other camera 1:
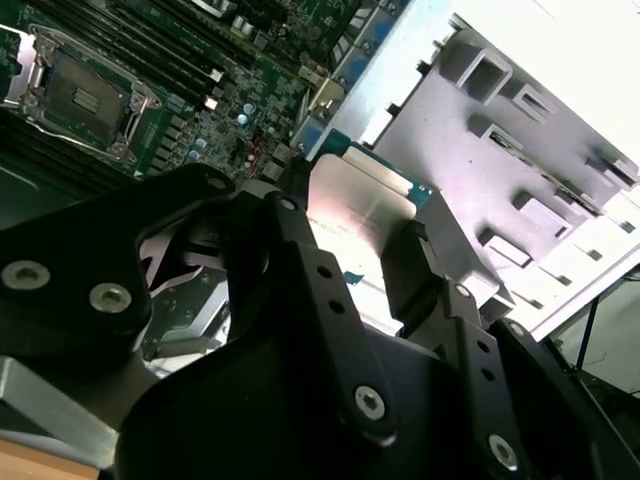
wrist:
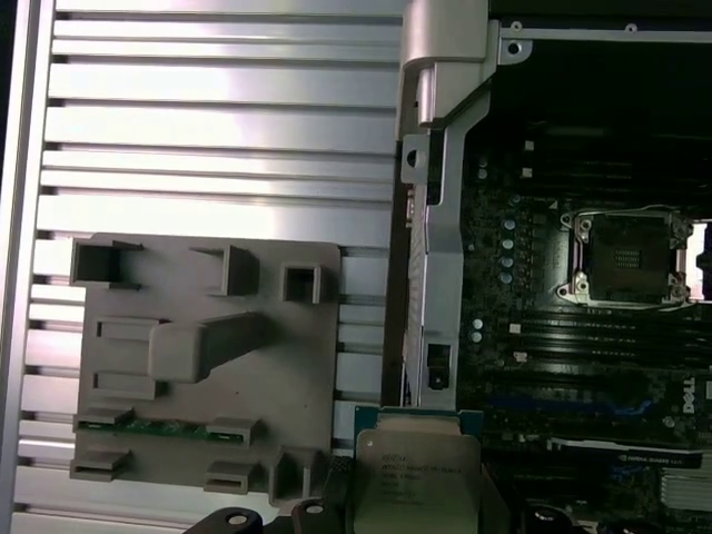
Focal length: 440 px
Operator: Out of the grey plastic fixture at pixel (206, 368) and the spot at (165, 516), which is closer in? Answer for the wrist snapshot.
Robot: grey plastic fixture at pixel (206, 368)
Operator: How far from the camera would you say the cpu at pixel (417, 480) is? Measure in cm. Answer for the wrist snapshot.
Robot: 13.6
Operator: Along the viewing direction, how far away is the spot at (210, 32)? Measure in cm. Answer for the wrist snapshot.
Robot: 37.8
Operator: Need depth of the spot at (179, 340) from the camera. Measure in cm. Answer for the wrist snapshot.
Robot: 22.4
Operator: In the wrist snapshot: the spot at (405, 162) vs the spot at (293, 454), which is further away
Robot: spot at (293, 454)
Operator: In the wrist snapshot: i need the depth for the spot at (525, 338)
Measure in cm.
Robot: 33.1
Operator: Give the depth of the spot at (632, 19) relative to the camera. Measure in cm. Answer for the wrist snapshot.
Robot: 19.2
